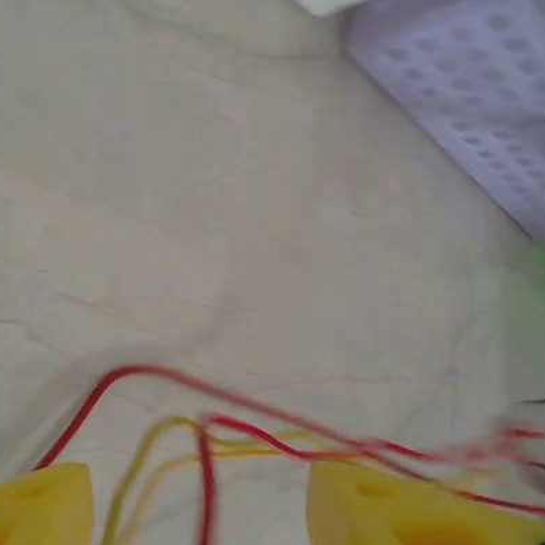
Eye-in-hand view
Which way along the left-right axis of the frame is the white basket at x=512, y=61 from the hand?
right
For the gripper to avoid the white basket at x=512, y=61, is the correct image-space direction down or up?
down
